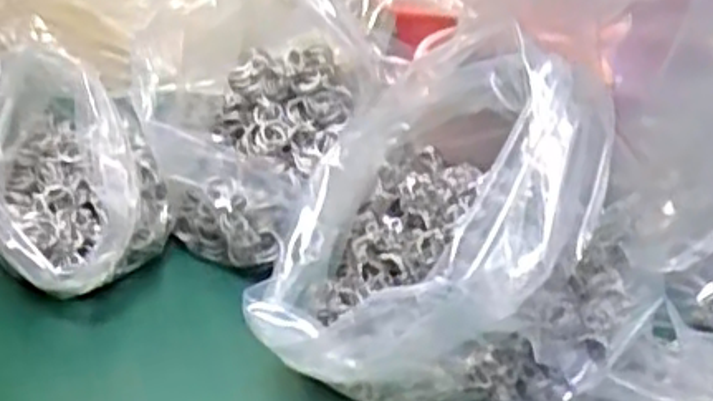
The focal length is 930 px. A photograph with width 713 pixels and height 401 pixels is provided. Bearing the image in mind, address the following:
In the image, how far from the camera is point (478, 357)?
47.8cm

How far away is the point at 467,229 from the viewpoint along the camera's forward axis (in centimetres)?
42.1

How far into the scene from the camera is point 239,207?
0.61m

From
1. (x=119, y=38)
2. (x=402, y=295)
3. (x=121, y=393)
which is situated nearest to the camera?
(x=402, y=295)

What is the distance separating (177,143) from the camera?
57.4 cm

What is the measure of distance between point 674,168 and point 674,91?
0.05 m

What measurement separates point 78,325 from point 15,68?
0.580 feet

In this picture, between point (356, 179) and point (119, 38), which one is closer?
point (356, 179)

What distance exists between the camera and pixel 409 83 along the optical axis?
0.52 m

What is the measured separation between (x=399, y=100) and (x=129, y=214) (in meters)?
0.19

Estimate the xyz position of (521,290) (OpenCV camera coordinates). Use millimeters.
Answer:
(74, 41, 427)

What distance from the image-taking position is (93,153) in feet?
1.99

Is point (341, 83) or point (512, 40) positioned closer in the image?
point (512, 40)

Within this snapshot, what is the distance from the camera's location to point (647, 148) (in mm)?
663

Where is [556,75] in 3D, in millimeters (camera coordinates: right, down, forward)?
(91, -57, 442)

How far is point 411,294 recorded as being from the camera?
41.5cm

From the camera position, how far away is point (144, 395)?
0.53 metres

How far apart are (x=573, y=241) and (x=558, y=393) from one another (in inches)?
4.36

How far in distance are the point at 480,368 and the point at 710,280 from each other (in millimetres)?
204

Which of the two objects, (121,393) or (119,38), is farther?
(119,38)

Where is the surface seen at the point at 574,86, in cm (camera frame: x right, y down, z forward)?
(10.2, -5.3, 45.2)

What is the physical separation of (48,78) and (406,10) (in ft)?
1.01

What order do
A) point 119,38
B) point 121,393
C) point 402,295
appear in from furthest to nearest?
point 119,38
point 121,393
point 402,295
